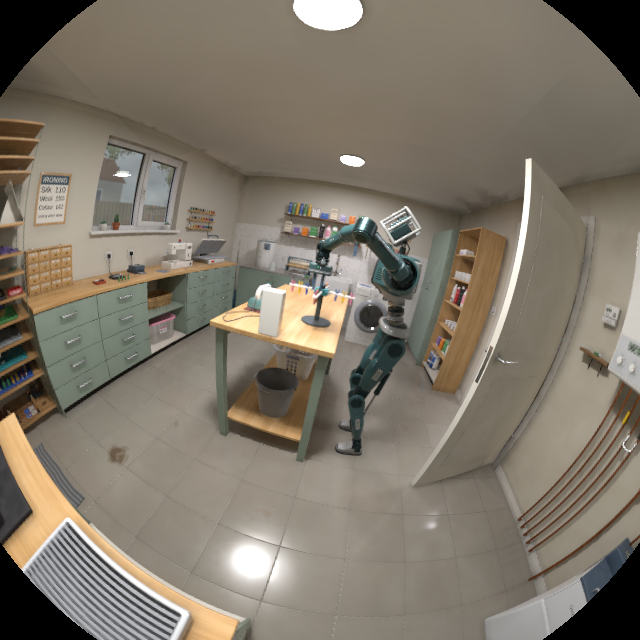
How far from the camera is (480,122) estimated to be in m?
0.864

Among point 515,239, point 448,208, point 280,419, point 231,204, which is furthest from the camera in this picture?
point 231,204

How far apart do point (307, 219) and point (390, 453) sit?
11.545 ft

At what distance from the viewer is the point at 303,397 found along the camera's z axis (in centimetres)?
176.8

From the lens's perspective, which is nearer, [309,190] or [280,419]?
[280,419]

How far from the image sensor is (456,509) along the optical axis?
3.309 ft

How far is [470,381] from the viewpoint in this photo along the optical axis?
2.215 metres

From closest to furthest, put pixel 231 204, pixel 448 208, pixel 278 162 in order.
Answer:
1. pixel 278 162
2. pixel 448 208
3. pixel 231 204

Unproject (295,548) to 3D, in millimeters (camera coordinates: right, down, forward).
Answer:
(-121, 1132, 767)

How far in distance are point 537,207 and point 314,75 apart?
1.435 metres

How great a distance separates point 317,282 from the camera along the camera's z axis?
3349mm

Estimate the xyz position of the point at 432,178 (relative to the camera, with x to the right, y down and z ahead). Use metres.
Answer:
(1.304, -1.640, 2.163)

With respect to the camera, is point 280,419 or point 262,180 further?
point 262,180

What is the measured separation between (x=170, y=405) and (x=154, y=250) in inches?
71.15

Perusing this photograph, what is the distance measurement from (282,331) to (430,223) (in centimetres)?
337.8

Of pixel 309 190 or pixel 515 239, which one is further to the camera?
pixel 309 190

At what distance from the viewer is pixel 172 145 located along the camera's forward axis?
1.796 meters

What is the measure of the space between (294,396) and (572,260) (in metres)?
2.232

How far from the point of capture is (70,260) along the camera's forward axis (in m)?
1.036

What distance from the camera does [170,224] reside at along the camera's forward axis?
2.386 metres

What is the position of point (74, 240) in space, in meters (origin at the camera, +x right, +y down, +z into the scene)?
(-2.087, -0.676, 1.121)

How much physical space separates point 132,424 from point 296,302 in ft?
5.161

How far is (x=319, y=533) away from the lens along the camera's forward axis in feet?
2.866
